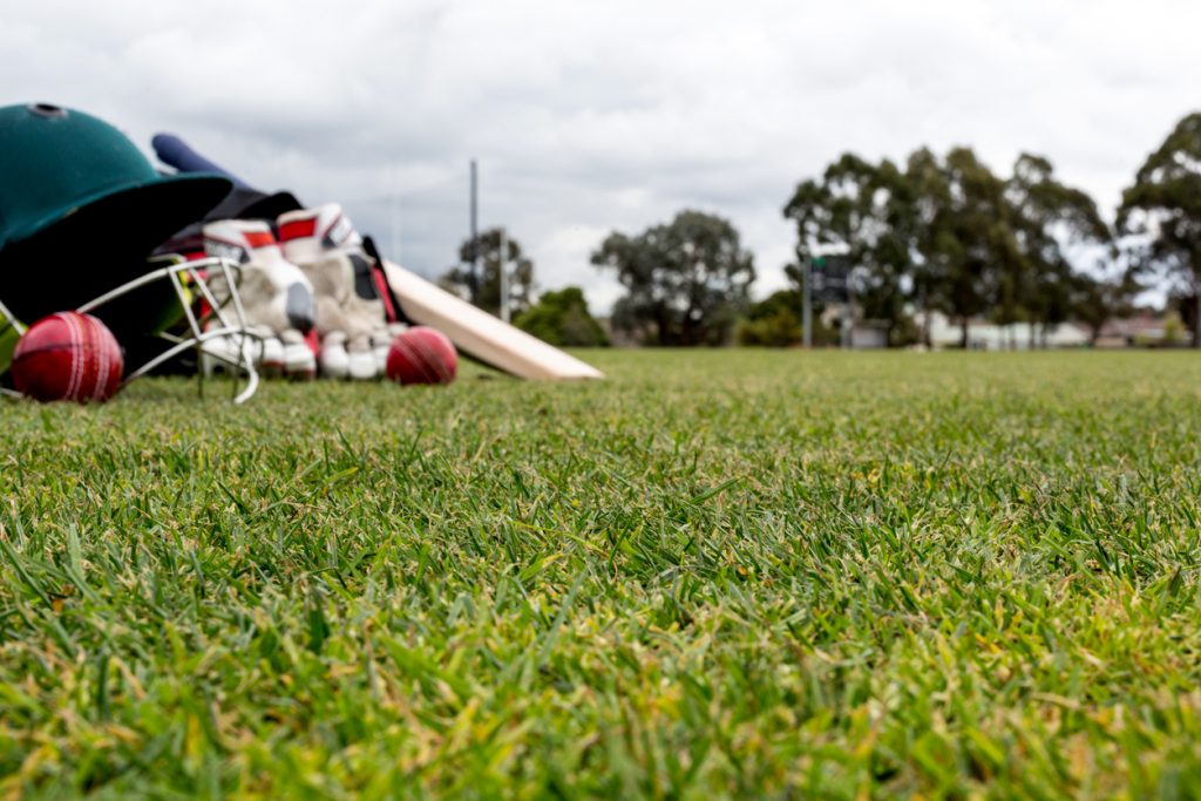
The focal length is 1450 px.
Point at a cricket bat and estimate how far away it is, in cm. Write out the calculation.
Location: (438, 303)
Edge pixels: (156, 141), (603, 374)
Apparent size = sqrt((603 - 156)^2 + (374 - 141)^2) = 504 px
Actual size: about 53.7 cm
Depth = focal length * actual size / apparent size = 1450 * 53.7 / 504 = 154.5 cm
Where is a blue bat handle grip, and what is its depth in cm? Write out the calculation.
Location: (188, 157)
Edge pixels: (150, 141), (250, 188)
Apparent size = sqrt((250 - 150)^2 + (188 - 141)^2) = 110 px
Actual size: about 11.9 cm
Depth = focal length * actual size / apparent size = 1450 * 11.9 / 110 = 156.9 cm
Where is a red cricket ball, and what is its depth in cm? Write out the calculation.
Location: (67, 359)
Edge pixels: (12, 358), (123, 360)
Apparent size = sqrt((123 - 12)^2 + (360 - 358)^2) = 111 px
Actual size: about 8.4 cm
Depth = focal length * actual size / apparent size = 1450 * 8.4 / 111 = 109.7 cm
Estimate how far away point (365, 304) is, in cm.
149.4
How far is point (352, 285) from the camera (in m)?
1.491
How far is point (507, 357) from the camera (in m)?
1.519
